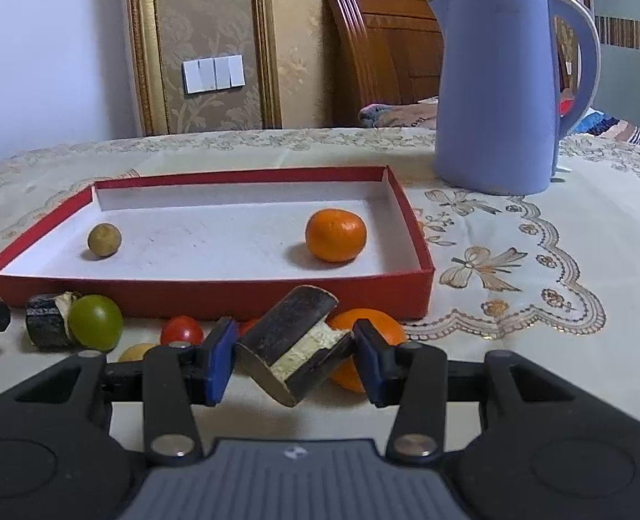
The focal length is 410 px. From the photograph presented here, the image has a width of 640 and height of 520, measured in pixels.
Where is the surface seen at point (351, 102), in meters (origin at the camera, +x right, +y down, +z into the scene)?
(0.104, -0.499, 1.253)

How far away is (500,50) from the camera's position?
36.0 cm

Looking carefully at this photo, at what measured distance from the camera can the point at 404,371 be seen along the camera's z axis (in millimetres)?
99

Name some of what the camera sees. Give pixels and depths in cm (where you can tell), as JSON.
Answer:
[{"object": "tall blue kettle", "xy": [500, 97], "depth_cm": 38.0}, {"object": "orange", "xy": [389, 326]}]

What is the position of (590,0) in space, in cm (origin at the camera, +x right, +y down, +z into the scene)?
(228.1, -204.9, 234.5)

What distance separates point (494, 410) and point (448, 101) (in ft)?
1.411

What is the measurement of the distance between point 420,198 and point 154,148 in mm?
486

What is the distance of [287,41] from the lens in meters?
1.149

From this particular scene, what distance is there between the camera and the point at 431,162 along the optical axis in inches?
20.31

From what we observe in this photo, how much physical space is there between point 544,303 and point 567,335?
0.033m

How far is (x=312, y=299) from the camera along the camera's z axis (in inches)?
5.41

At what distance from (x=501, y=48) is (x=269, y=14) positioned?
0.895 m

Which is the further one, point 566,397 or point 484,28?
point 484,28

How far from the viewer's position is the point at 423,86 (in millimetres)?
1389

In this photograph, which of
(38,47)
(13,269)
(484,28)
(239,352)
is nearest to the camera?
(239,352)

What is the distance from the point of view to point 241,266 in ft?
1.008

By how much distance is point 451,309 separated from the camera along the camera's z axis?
0.829ft
